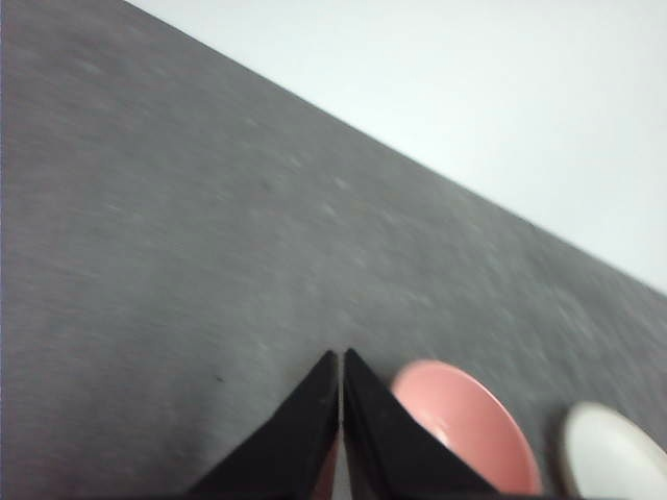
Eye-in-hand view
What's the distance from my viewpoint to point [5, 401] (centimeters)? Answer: 24.0cm.
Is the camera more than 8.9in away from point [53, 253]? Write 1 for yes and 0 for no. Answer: 1
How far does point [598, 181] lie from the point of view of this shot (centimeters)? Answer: 82.7cm.
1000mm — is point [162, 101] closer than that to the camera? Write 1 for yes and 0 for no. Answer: 1
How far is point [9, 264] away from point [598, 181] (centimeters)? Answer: 85.2cm.
